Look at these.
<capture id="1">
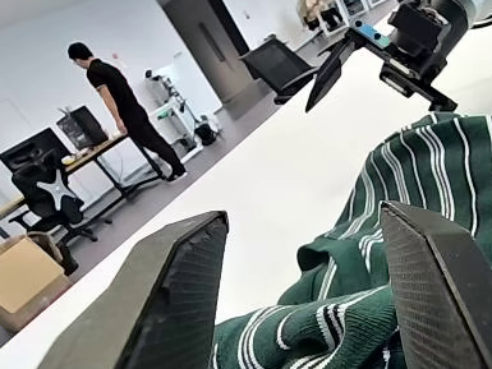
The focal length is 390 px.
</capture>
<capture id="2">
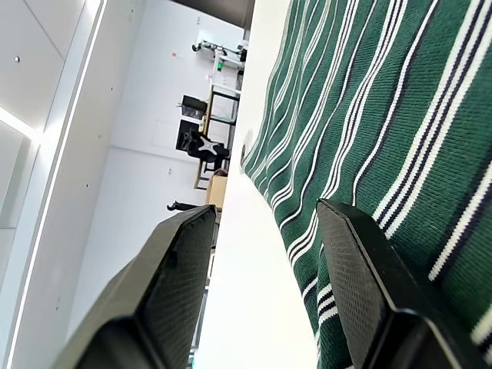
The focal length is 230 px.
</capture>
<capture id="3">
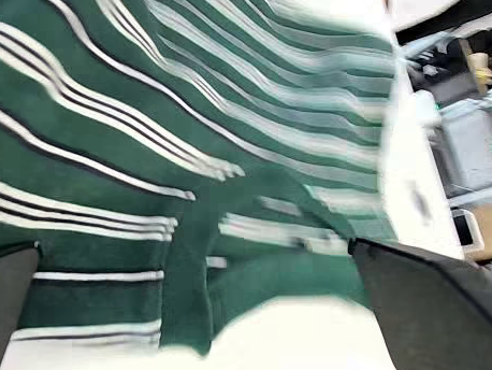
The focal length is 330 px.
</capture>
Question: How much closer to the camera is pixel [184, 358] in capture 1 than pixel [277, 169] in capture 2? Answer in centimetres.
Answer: 15.2 cm

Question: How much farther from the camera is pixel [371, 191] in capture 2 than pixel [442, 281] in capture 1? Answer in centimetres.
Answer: 3.7 cm

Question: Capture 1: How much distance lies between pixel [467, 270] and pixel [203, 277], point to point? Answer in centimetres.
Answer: 5.1 cm

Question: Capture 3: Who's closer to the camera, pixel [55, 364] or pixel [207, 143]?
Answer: pixel [55, 364]

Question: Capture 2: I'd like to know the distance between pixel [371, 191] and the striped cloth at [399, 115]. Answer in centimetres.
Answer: 3.1 cm

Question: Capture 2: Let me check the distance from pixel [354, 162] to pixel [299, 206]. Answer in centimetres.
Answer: 5.8 cm

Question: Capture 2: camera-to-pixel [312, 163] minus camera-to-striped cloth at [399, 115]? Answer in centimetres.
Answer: 6.9 cm

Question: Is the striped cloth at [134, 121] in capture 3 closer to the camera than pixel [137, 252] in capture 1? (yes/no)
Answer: no

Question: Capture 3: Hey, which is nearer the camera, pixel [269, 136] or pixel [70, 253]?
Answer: pixel [70, 253]

